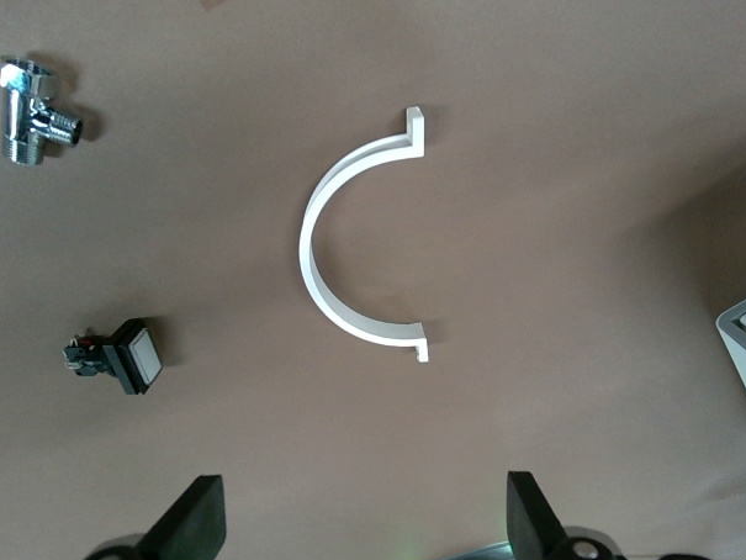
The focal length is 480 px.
end effector line-up move for the chrome fitting seen at column 31, row 123 = 8 in left / 6 in up
